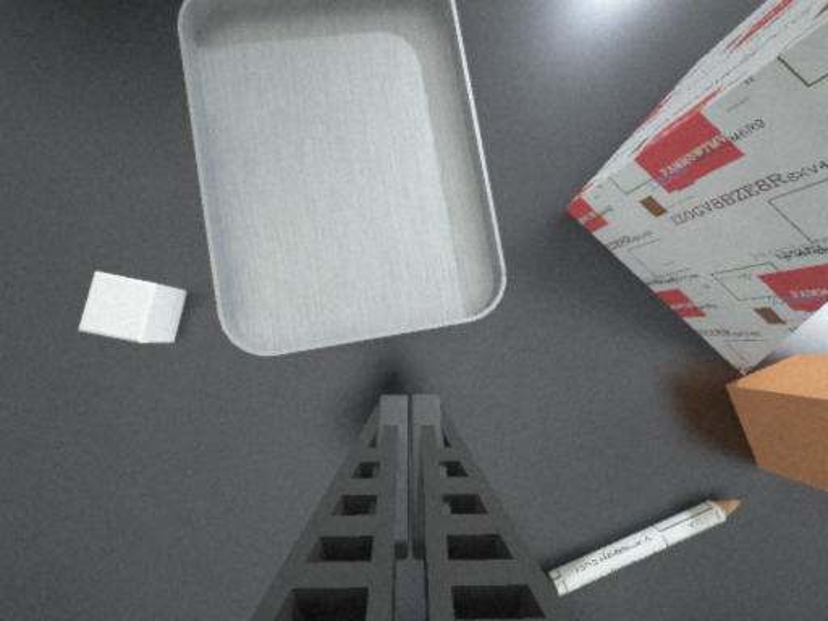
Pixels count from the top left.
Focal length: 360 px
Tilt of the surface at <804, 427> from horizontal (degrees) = 90°
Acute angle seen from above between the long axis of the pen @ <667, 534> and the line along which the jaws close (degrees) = 19°
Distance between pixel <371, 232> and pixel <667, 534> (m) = 0.198 m
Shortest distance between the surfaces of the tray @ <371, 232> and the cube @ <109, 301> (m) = 0.018 m
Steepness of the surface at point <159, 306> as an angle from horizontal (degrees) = 89°
